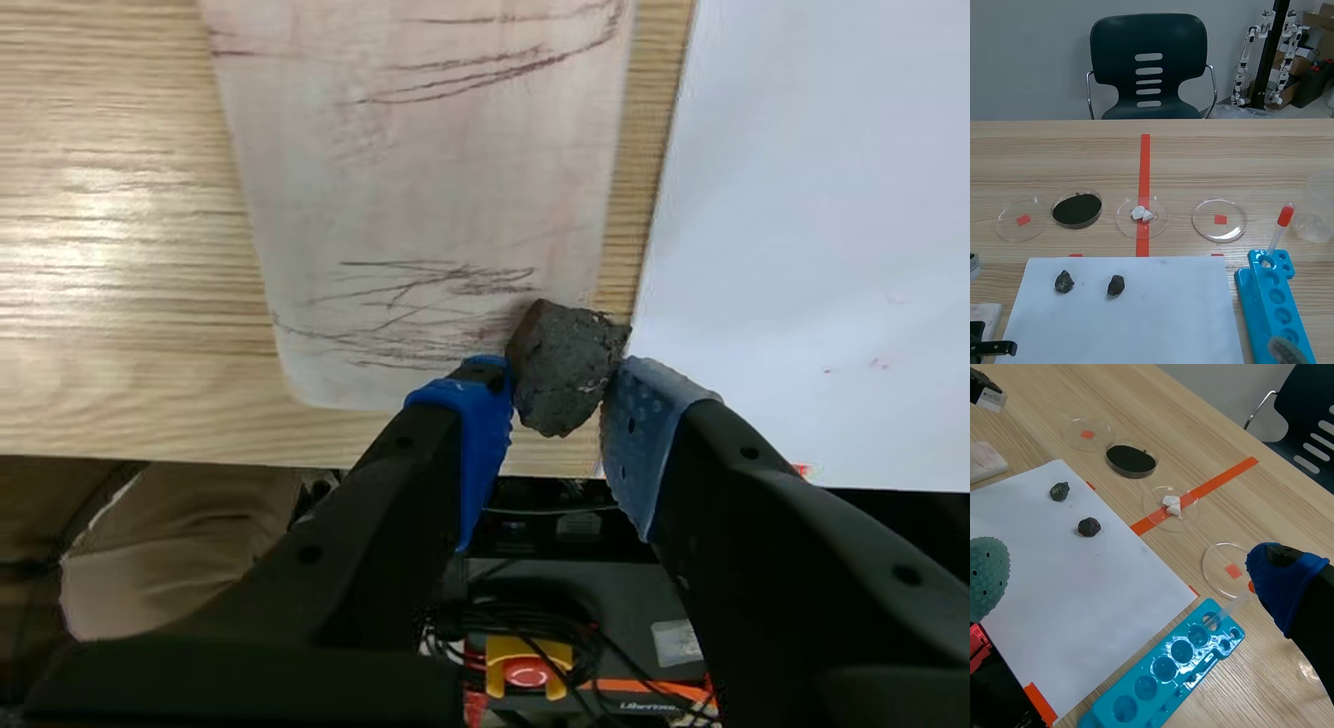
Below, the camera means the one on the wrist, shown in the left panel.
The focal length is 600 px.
So how far away from us is the point at 87,170 in this picture (millimeters)? A rough figure will do.
109 millimeters.
Tell me the distance from the camera to the smooth white streak plate seen at 409,198. [millimeters] A rough figure will do.
98 millimeters.
Need to know if the point at 404,419 is further from the camera than the point at 500,38. Reply YES or NO.
YES.
